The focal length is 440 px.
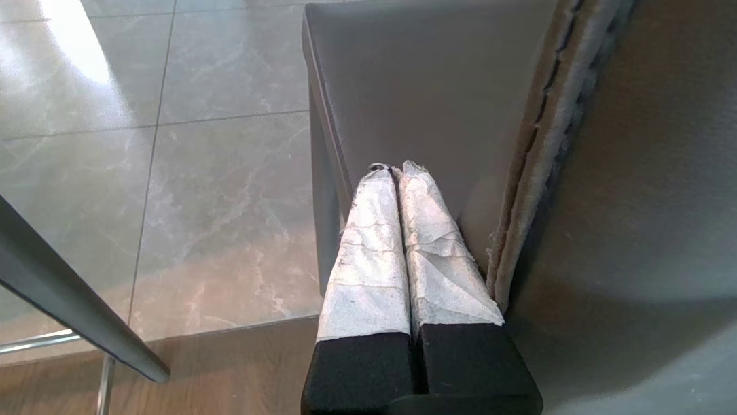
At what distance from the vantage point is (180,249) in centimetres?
92.2

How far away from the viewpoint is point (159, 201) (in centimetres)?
100.1

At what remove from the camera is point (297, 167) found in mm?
1083

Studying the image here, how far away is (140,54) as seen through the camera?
4.488ft

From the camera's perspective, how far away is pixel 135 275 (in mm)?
879

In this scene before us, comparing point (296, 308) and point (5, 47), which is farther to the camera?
point (5, 47)

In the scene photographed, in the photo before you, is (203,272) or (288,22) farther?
(288,22)

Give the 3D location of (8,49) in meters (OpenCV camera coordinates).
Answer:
(-1.154, -0.506, 1.361)

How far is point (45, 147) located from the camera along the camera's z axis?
43.04 inches

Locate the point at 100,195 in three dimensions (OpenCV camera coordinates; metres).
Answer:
(-0.628, -0.028, 1.006)

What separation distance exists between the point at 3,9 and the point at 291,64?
3.596ft

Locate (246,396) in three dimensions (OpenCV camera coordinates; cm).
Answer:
(-20.9, 32.3, 74.6)

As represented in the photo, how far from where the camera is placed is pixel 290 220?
98.1cm

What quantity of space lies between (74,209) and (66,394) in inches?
16.76

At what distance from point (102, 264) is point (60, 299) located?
470 millimetres

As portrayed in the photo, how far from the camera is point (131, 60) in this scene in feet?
4.397

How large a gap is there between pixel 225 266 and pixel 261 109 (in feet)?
1.653

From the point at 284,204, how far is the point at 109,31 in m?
0.993

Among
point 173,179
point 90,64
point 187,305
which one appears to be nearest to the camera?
point 187,305

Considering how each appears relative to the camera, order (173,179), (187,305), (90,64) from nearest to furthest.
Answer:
(187,305)
(173,179)
(90,64)

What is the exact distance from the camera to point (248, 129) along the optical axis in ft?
3.816

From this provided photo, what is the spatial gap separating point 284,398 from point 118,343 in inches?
11.25

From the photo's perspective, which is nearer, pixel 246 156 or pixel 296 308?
pixel 296 308
